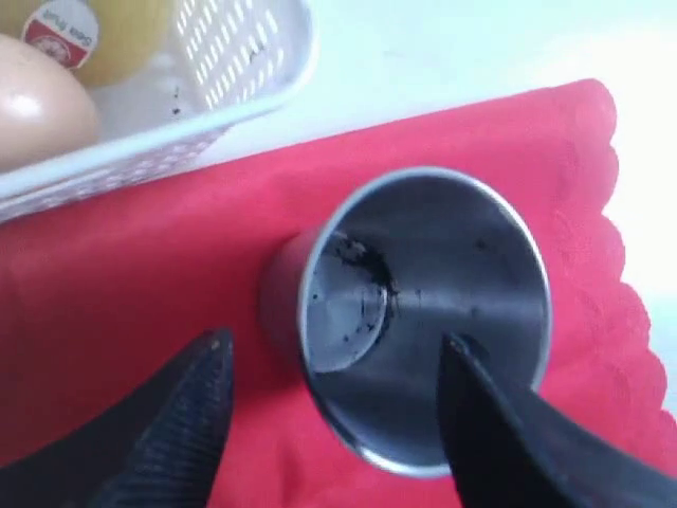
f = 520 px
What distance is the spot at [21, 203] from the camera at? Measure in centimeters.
Roughly 13.3 centimeters from the viewpoint.
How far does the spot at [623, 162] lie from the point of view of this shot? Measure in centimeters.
That's 28.3 centimeters.
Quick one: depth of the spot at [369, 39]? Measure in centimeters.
It's 23.0 centimeters away.
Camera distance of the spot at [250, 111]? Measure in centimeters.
11.5 centimeters or so.
